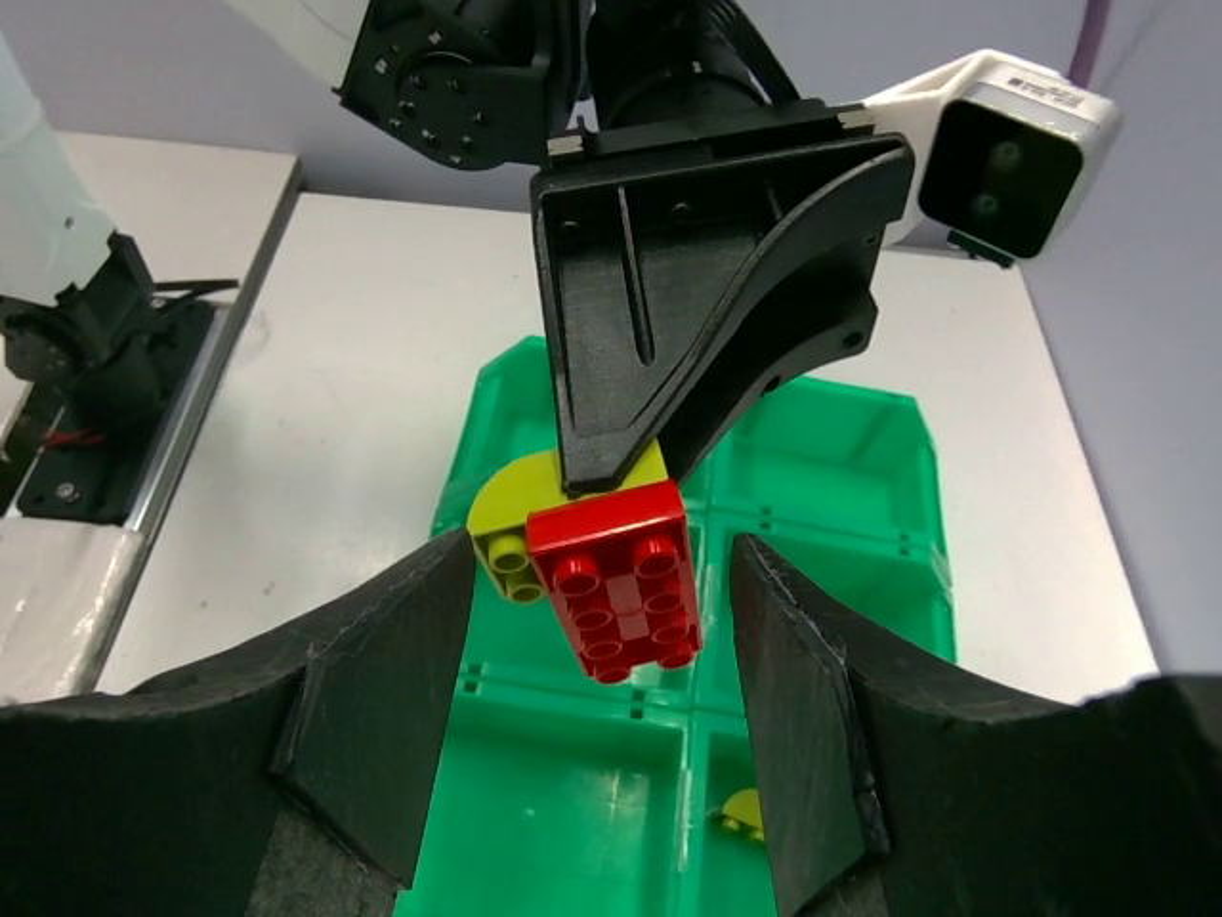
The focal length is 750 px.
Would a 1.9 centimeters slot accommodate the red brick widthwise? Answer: no
